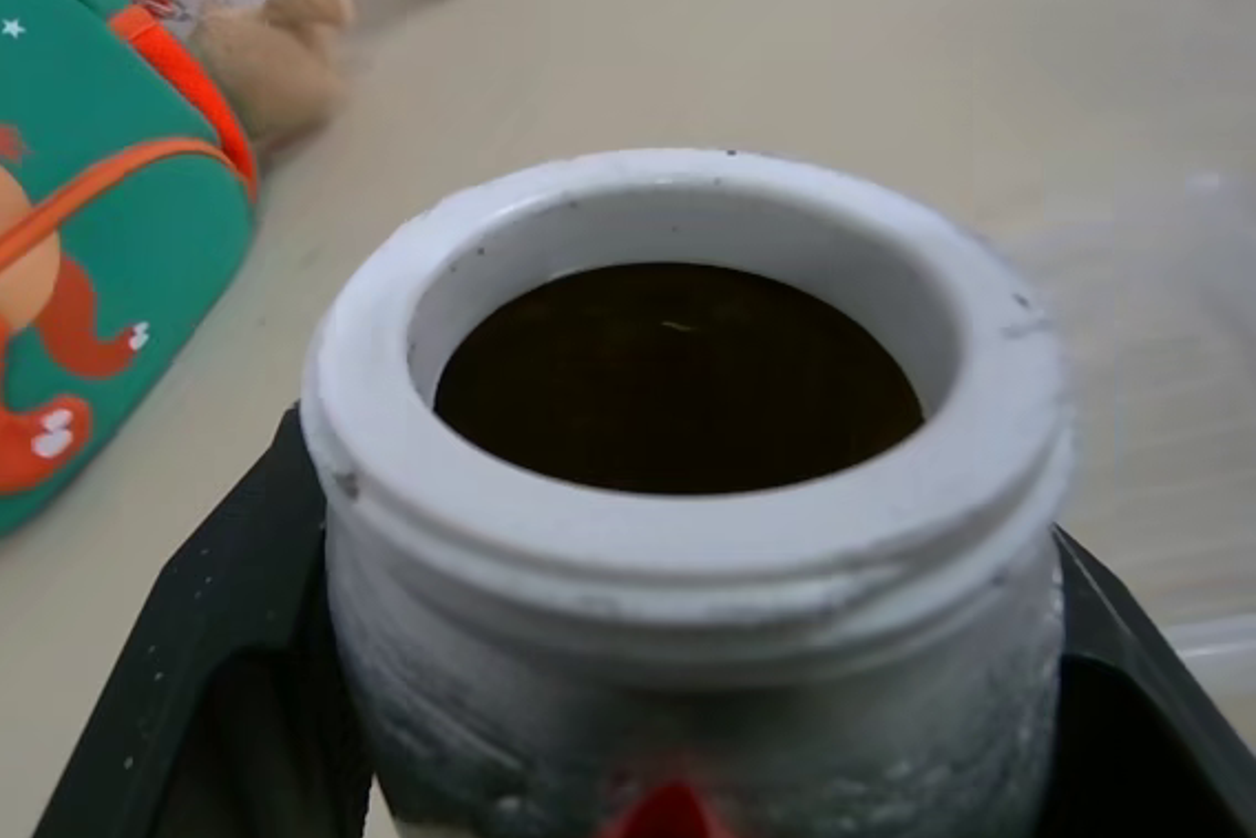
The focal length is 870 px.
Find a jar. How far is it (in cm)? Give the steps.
Position in the image: (500, 675)
Endpoints: (330, 504), (1058, 504)
Size in the image = 1058 - 330 = 728 px
Physical size ≈ 4.9 cm
Depth = focal length × physical size / size in the image = 870 × 4.9 / 728 = 5.9 cm
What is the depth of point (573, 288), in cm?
7.1
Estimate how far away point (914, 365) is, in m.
0.06
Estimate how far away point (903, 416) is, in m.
0.06
